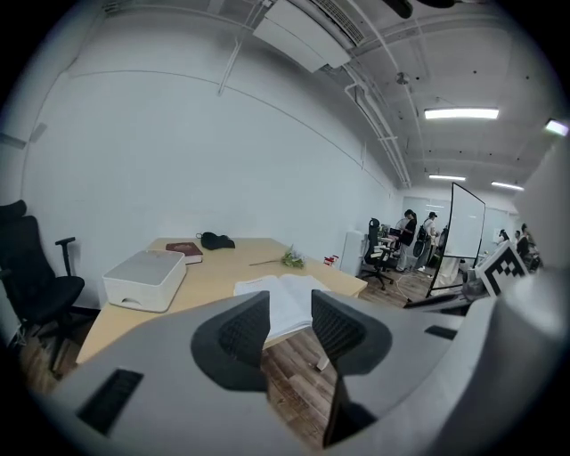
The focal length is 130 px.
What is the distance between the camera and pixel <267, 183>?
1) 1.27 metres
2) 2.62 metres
1)
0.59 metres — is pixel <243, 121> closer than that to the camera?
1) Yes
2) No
2)
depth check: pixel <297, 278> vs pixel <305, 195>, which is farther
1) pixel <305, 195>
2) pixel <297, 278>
1)
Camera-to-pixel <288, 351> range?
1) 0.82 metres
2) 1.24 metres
1)
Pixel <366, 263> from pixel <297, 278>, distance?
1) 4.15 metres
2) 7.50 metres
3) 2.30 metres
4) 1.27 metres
3)
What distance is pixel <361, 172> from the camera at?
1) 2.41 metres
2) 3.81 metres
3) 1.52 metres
1)
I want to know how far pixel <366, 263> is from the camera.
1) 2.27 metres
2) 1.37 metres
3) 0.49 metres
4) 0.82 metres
1)
